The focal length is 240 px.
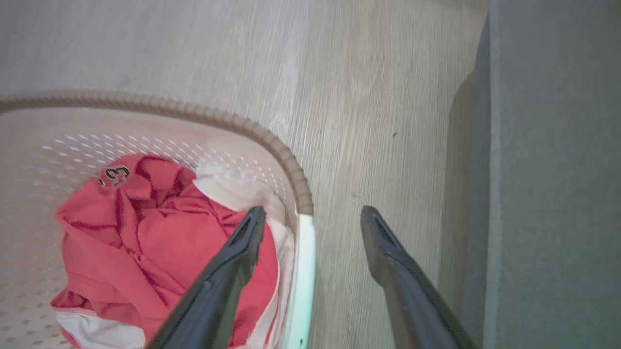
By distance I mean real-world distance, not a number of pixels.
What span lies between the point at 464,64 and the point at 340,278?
318mm

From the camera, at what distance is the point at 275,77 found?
32.6cm

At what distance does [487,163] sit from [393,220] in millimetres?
124

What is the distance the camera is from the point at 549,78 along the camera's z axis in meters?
0.130

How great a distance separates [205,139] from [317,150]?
147mm

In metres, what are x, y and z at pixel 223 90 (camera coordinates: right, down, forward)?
(-0.117, -0.112, 0.325)

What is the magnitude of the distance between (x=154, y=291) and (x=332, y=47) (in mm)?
348

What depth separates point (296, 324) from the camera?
11.0 centimetres

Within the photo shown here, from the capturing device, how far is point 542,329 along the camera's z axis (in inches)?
4.44

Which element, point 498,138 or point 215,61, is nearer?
point 498,138

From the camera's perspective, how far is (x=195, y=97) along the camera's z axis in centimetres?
32.5

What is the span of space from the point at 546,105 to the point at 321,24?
0.297 m

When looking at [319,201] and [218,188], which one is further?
[319,201]

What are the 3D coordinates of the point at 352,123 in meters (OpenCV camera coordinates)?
(0.056, -0.062, 0.306)

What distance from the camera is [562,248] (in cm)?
11.1

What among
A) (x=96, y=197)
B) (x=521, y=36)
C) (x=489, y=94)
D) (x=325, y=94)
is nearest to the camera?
(x=521, y=36)

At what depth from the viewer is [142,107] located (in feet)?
0.540

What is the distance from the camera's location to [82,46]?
35.9 cm

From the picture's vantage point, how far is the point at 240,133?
159mm

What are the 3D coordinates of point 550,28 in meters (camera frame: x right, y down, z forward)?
(0.143, -0.085, 0.133)

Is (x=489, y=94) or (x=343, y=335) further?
(x=343, y=335)

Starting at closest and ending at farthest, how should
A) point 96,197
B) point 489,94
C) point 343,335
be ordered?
1. point 489,94
2. point 96,197
3. point 343,335

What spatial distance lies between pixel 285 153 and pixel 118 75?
354 millimetres
